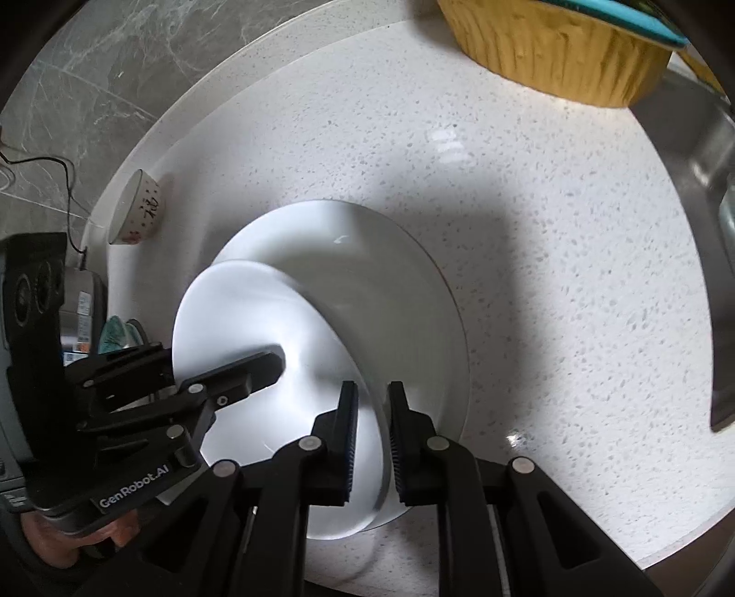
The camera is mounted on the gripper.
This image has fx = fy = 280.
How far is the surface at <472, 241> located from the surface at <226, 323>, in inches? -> My estimate is 5.9 inches.
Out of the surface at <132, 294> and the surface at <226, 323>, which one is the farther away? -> That's the surface at <132, 294>.
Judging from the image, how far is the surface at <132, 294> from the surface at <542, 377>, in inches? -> That's roughly 20.4 inches.
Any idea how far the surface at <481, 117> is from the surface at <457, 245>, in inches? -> About 4.4 inches, straight-line.
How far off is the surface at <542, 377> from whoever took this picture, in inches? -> Roughly 5.4 inches from the viewpoint.
